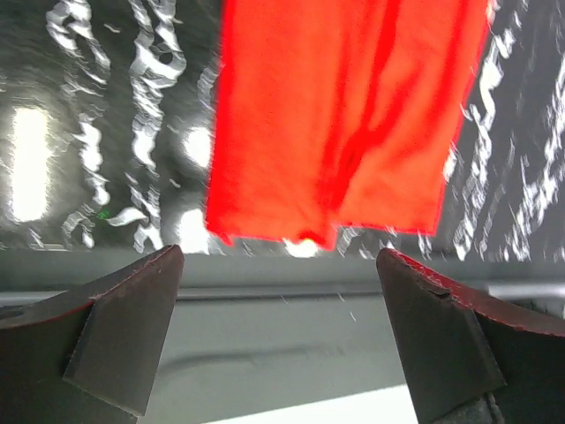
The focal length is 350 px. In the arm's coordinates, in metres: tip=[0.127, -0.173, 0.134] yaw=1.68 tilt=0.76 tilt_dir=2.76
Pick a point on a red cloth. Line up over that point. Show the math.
Red cloth: pixel (344, 92)
Where the gripper would land: (212, 207)
Offset right in the image ≈ 0.112 m
Offset up in the image ≈ 0.091 m
Image right, in the arm's axes = (cos(yaw), sin(yaw)) = (cos(1.68), sin(1.68)) = (-0.109, 0.994)
Image up, in the arm's axes = (-sin(yaw), cos(yaw)) = (-0.994, -0.109)
Move = offset right × image right + offset up × image up = 0.112 × (-0.109, 0.994) + 0.091 × (-0.994, -0.109) = (-0.103, 0.101) m
Goal = tip + move = (0.127, -0.173) + (-0.103, 0.101) = (0.024, -0.072) m
Distance to move = √((-0.103)² + 0.101²) = 0.144 m
Lined up already (within 0.02 m)? 0.144 ≥ 0.02, so no
